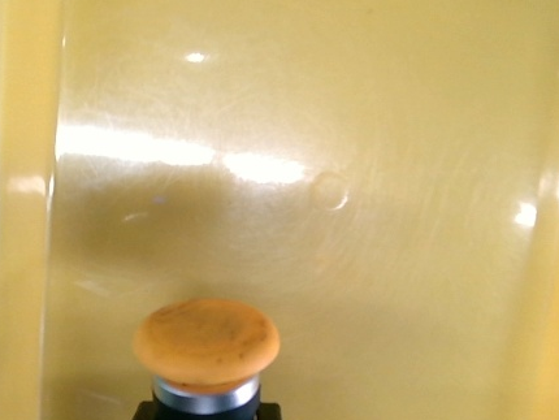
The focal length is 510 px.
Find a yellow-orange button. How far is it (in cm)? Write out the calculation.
Position in the image: (206, 346)
Edge pixels: (133, 345), (278, 345)
Size in pixels = 278 - 133 = 145 px
Actual size ≈ 4.0 cm
Depth = focal length * actual size / size in pixels = 510 * 4.0 / 145 = 14.1 cm
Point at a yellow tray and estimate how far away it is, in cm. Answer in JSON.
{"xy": [381, 142], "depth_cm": 20.3}
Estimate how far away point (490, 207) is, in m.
0.214
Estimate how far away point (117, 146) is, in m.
0.188
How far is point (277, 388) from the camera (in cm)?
21.1
